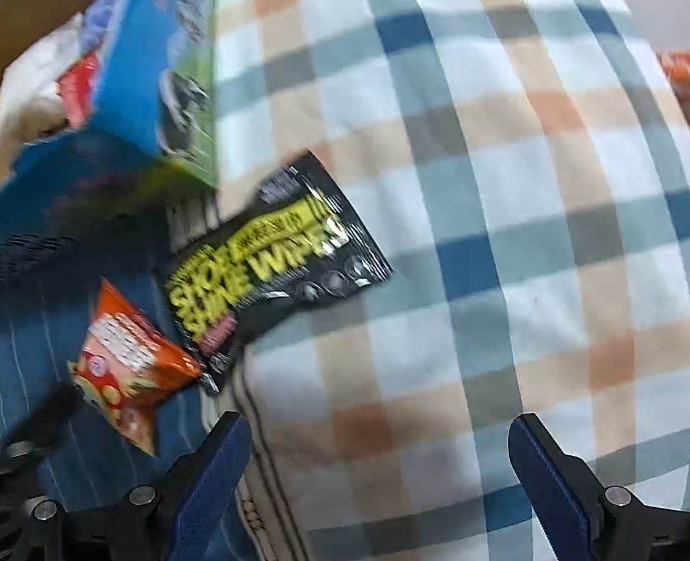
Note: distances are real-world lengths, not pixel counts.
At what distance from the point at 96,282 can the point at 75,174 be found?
12.5cm

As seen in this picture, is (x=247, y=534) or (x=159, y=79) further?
(x=247, y=534)

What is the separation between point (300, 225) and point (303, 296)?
3.7 centimetres

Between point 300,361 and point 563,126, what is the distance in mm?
192

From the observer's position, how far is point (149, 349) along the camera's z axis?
0.195m

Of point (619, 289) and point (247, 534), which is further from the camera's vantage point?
point (247, 534)

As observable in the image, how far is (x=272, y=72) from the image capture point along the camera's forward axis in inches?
8.46

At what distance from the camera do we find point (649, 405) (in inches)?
5.77

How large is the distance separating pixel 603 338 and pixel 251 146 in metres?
0.225

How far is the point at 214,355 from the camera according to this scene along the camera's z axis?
20.6 cm

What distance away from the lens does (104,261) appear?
24.0cm

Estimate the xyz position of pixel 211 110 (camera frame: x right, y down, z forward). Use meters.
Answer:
(-0.089, -0.113, 0.221)

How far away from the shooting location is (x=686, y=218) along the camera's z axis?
0.145m

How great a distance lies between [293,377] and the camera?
0.199m

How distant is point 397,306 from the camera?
0.624ft

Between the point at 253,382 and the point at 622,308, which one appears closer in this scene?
the point at 622,308

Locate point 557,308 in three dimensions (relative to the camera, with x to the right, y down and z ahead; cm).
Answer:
(10.6, 1.2, 16.8)

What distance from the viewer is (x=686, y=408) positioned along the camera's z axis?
0.138 meters

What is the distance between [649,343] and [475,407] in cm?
10.4

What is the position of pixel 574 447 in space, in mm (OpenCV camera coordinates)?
(123, 88, 161)

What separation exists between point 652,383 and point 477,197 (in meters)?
0.141
